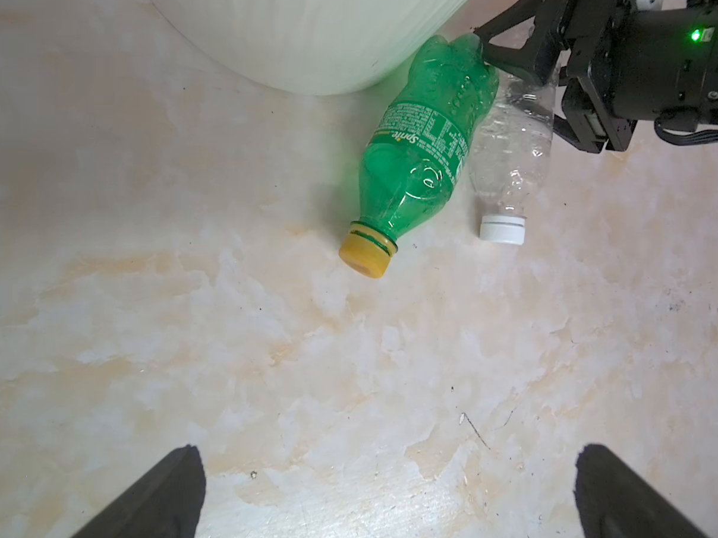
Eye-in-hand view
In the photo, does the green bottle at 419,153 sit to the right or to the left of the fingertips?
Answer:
Right
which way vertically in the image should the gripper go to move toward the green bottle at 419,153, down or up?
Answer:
Up
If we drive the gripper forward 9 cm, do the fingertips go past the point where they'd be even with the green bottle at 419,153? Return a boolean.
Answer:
False
